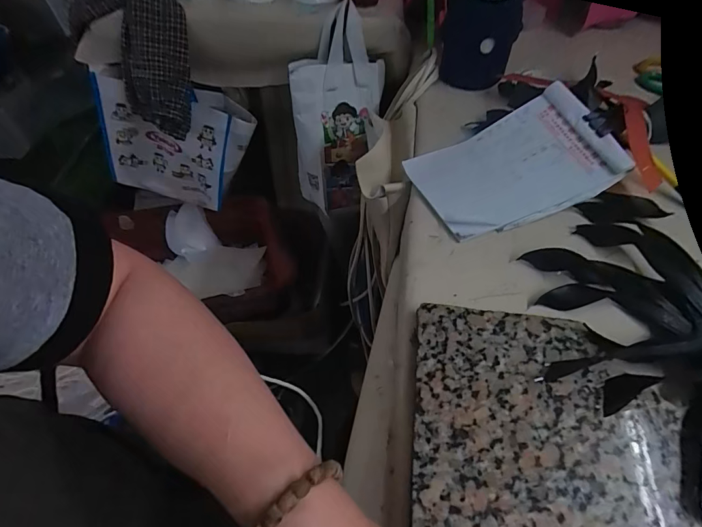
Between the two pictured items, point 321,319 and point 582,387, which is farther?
point 321,319

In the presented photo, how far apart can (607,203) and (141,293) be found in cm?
44.4

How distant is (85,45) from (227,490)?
71.9 centimetres

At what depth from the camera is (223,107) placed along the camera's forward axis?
69.1 centimetres

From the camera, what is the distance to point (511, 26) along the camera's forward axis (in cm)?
54.9

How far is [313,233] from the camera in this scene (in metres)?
1.038

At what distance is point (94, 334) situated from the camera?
23.6 centimetres

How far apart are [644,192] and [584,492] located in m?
0.319

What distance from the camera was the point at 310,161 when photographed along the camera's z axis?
28.13 inches

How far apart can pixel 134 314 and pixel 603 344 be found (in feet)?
1.103

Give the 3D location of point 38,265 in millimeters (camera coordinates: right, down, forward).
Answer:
(-157, 1, 203)

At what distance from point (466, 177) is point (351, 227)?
55.1 centimetres

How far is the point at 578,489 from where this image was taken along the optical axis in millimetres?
257

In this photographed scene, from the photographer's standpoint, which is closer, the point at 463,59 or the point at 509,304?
the point at 509,304

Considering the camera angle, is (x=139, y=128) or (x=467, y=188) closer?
(x=467, y=188)

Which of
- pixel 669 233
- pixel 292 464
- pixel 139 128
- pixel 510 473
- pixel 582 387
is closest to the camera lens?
pixel 292 464

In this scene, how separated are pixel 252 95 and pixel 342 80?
0.204m

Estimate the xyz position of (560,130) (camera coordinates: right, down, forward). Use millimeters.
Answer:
(245, -155, 473)

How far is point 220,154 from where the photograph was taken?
758 mm

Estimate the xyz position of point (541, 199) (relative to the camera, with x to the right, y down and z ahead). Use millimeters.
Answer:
(203, -69, 433)

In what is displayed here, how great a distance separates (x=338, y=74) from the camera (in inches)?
26.17

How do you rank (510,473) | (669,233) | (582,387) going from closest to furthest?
(510,473)
(582,387)
(669,233)

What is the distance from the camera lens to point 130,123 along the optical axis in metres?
0.705
